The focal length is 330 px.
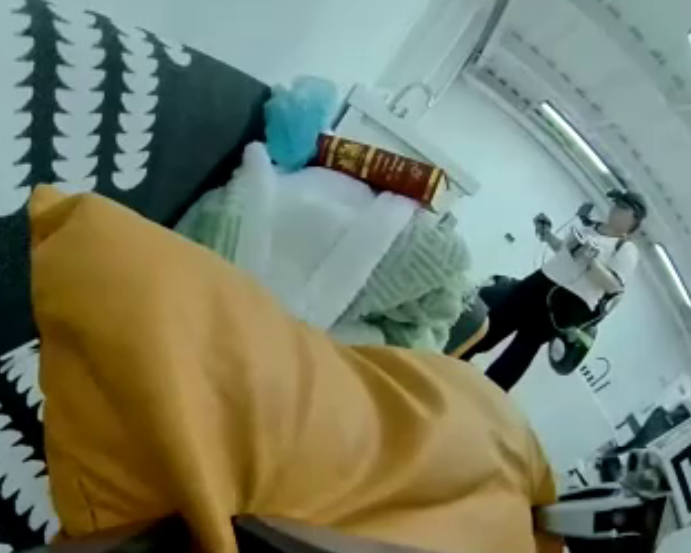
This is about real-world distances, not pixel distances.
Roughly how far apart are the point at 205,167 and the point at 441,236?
1.079ft

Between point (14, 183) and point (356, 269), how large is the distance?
1.194ft

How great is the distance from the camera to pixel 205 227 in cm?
37.1

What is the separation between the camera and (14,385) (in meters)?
0.18

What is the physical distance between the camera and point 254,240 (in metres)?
0.39

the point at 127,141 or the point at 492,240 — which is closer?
the point at 127,141

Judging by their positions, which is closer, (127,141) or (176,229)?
(127,141)

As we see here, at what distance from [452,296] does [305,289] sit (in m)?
0.23

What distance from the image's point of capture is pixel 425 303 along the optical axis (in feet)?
1.66

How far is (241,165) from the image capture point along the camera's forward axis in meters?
0.45

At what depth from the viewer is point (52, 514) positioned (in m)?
0.13

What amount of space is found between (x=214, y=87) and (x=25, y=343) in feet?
1.19

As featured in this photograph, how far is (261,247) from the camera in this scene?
0.39 metres

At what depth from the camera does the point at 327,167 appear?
1.775ft

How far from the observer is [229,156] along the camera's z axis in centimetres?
45.2

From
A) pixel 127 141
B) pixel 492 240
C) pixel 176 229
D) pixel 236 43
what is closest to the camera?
pixel 127 141

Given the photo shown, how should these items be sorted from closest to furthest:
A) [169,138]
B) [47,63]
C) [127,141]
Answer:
[47,63] → [127,141] → [169,138]

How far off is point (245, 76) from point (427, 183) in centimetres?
29.9

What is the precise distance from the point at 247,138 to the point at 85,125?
11.95 inches

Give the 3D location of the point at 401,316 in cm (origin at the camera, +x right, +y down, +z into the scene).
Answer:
(8.1, 5.6, 51.0)

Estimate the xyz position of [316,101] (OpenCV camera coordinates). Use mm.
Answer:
(-30, -278, 536)

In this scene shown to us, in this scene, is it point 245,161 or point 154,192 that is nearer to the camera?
point 154,192

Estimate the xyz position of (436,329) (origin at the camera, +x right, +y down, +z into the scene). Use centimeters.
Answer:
(16.3, 9.0, 62.5)
